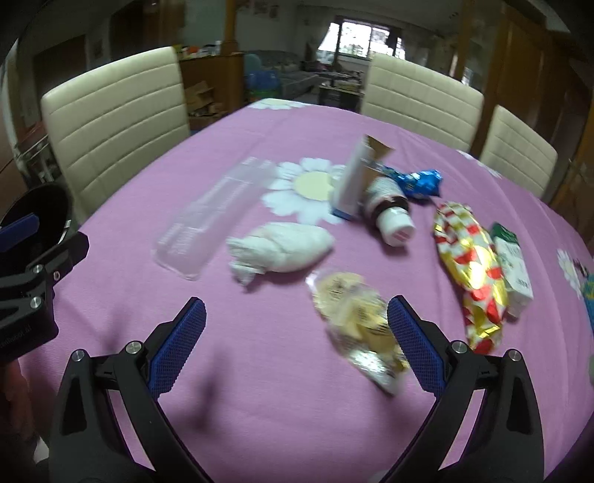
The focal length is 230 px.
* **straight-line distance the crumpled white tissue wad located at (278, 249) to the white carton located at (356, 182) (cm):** 10
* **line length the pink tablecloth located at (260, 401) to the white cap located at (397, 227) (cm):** 17
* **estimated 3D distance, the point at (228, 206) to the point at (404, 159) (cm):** 31
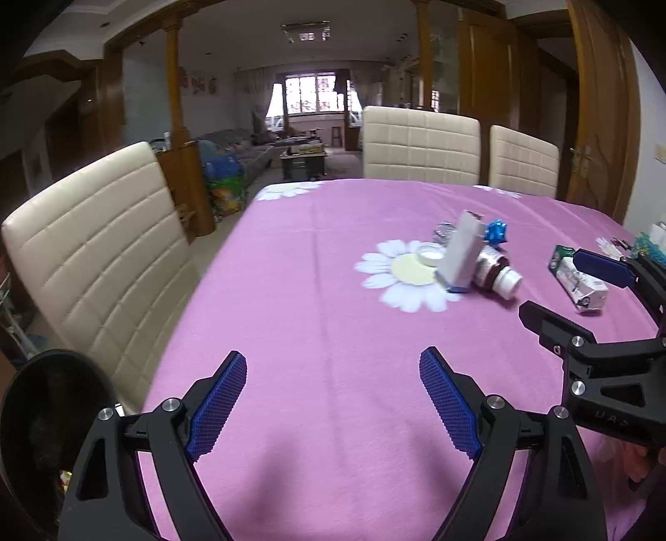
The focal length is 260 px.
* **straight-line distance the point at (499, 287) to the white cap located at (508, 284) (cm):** 1
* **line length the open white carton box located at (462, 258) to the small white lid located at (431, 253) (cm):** 7
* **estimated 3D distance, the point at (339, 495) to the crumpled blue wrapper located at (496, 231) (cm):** 35
